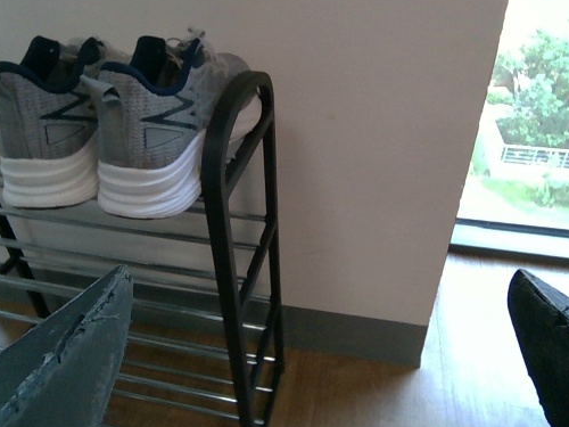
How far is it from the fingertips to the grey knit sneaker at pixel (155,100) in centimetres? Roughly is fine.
26
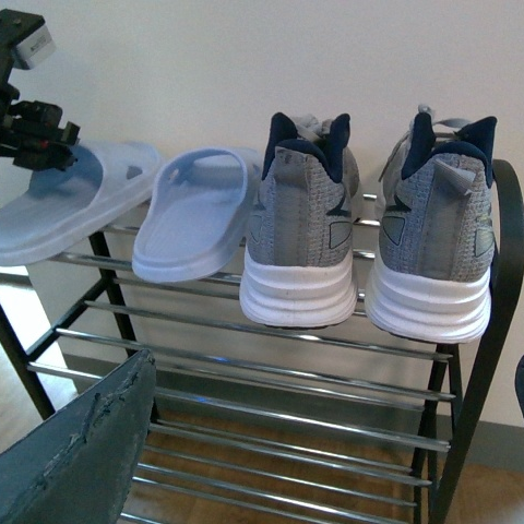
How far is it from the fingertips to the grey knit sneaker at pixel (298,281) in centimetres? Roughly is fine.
18
